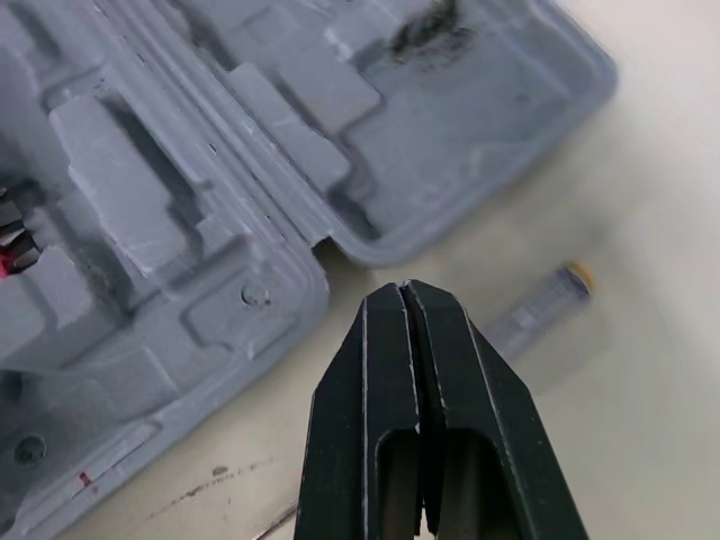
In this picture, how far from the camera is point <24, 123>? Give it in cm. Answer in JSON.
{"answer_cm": 14.0}

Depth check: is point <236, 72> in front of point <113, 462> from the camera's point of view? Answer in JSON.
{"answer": false}

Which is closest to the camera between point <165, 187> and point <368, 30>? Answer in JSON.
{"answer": "point <165, 187>"}

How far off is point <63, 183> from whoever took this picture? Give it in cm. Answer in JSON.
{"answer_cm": 13.7}

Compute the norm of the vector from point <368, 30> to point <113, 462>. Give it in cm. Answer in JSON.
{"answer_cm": 15.8}

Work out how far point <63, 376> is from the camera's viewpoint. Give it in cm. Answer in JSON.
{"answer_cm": 11.8}

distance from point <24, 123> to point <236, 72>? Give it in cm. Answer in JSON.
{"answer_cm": 6.9}

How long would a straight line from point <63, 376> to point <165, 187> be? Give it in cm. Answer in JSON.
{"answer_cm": 5.9}

